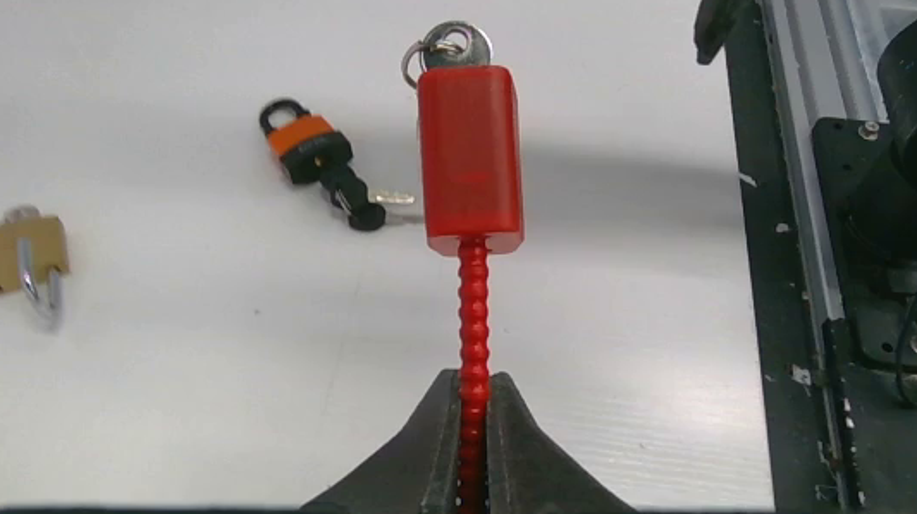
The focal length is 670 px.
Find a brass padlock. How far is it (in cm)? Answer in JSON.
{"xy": [24, 250], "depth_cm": 37.4}
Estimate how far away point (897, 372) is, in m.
0.367
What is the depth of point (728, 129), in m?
0.487
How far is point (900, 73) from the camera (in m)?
0.343
